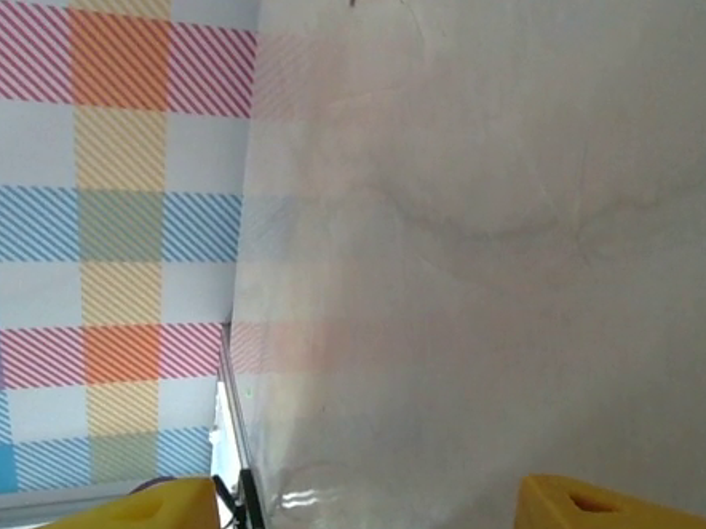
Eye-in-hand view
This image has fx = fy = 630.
Work out how far the point at <556, 491> is from the camera's viewpoint.
Answer:
Depth: 0.082 m.
The point at <460, 120> vs the point at <232, 190>: is the first one farther from the camera?
Answer:
no
How far do you reckon the point at <232, 190> is from the point at <556, 491>?
Answer:
Just about 0.645 m.
what depth is the point at <214, 165> at
Answer:
Estimated at 0.676 m.
Find how much deeper the point at <79, 381> is than the point at <398, 405> in this image.
Answer:
The point at <79, 381> is farther by 0.497 m.
How far from the camera would you say the point at <77, 400> is?
Answer:
Its depth is about 0.781 m.
